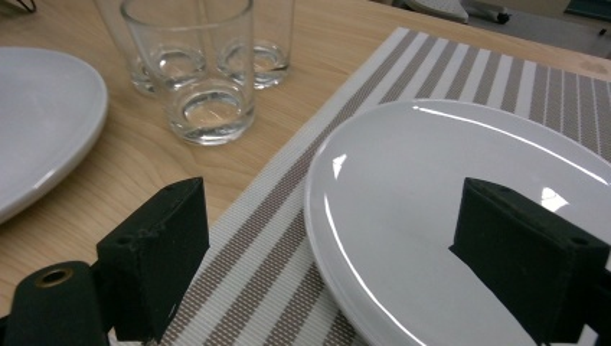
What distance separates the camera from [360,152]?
0.682ft

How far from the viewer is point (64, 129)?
213mm

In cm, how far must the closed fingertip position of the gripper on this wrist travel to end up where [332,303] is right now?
6.9

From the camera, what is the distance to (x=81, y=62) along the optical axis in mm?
241

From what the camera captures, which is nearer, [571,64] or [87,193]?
[87,193]

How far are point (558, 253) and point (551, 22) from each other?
2.46 metres

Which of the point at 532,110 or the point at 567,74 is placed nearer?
the point at 532,110

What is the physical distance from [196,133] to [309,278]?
12.4cm

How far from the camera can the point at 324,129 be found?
237 mm

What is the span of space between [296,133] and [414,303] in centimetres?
13.7

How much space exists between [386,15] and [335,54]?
0.13m

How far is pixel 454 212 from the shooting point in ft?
0.61

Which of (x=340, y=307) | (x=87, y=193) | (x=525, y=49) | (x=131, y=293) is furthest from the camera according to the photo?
(x=525, y=49)

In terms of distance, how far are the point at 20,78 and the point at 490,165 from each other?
14.11 inches

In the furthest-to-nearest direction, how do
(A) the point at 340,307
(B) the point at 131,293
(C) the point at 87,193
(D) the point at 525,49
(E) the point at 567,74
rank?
1. (D) the point at 525,49
2. (E) the point at 567,74
3. (C) the point at 87,193
4. (A) the point at 340,307
5. (B) the point at 131,293

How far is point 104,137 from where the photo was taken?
0.731 feet

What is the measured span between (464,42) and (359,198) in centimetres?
26.9

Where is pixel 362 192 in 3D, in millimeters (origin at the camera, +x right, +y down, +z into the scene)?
(35, 12, 190)

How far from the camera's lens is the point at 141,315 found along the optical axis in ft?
0.21

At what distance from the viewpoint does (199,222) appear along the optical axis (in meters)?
0.09

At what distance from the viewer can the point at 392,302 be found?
14.7 centimetres

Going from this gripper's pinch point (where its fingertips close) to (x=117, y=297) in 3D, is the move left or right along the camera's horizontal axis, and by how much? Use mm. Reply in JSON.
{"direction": "left", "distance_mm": 47}

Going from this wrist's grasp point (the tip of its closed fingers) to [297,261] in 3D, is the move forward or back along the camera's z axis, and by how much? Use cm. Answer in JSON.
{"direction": "forward", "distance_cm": 5.2}

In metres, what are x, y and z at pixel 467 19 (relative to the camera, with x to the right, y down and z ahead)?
(0.888, -0.834, 1.690)

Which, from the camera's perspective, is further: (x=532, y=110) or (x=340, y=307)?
(x=532, y=110)

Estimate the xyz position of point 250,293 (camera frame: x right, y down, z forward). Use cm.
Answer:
(-2.7, 5.9, 15.2)

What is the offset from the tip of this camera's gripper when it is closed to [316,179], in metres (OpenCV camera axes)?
(-0.002, -0.003, 0.068)
